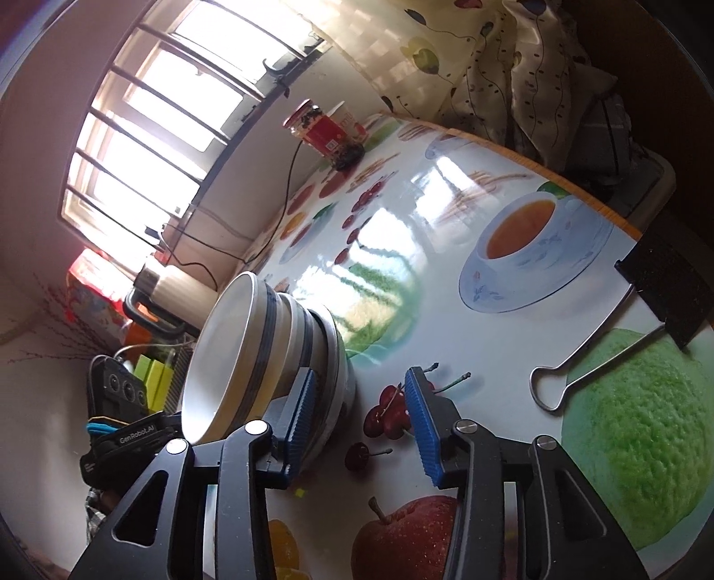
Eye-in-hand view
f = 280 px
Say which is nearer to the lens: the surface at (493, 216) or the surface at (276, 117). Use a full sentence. When the surface at (493, 216) and the surface at (276, 117) are compared by distance to the camera, the closer is the surface at (493, 216).
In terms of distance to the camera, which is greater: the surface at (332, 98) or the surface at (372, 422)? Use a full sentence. Of the surface at (332, 98) and the surface at (372, 422), the more distant from the viewpoint is the surface at (332, 98).
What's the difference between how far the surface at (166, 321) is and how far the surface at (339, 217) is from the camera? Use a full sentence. In this image, the surface at (166, 321) is behind the surface at (339, 217) by roughly 22.3 centimeters.
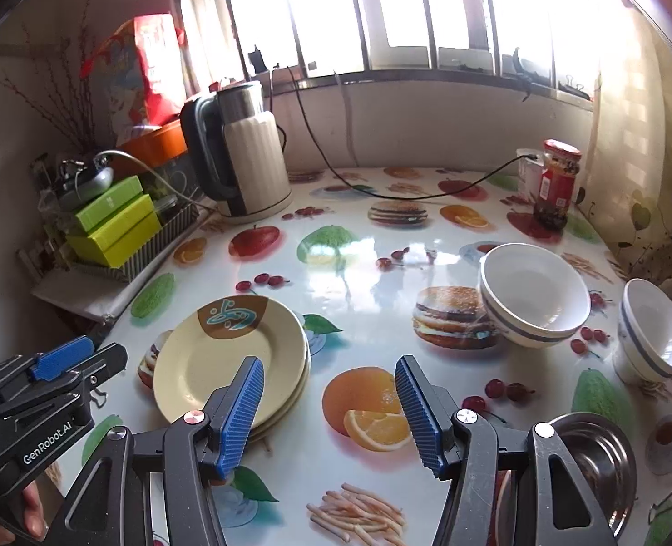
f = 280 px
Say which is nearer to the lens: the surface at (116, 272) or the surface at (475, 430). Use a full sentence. When the surface at (116, 272) and the surface at (475, 430) are compared by distance to the camera, the closer is the surface at (475, 430).
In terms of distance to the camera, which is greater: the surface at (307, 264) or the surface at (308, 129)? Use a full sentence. Of the surface at (307, 264) and the surface at (308, 129), the more distant from the viewpoint is the surface at (308, 129).
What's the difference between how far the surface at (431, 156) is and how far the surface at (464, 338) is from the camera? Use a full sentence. In this image, the surface at (431, 156) is behind the surface at (464, 338) by roughly 32.0 centimeters.
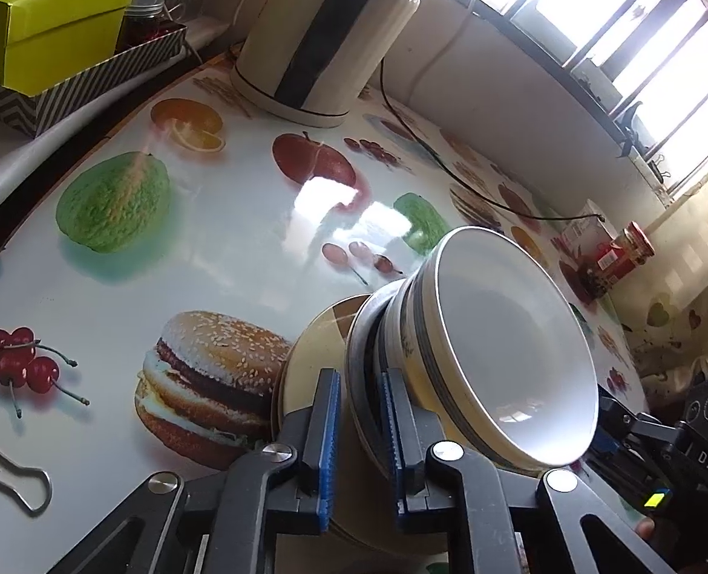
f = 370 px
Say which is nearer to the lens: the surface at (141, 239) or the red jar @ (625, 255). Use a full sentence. When the surface at (141, 239) and the red jar @ (625, 255) are compared by distance to the camera, the closer is the surface at (141, 239).
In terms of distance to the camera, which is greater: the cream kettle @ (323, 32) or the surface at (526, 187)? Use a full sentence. Of the cream kettle @ (323, 32) and the surface at (526, 187), the more distant from the viewpoint is the surface at (526, 187).
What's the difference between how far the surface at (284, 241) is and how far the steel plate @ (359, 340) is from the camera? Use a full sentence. In this image, the surface at (284, 241) is behind the steel plate @ (359, 340) by roughly 10.2 centimeters.
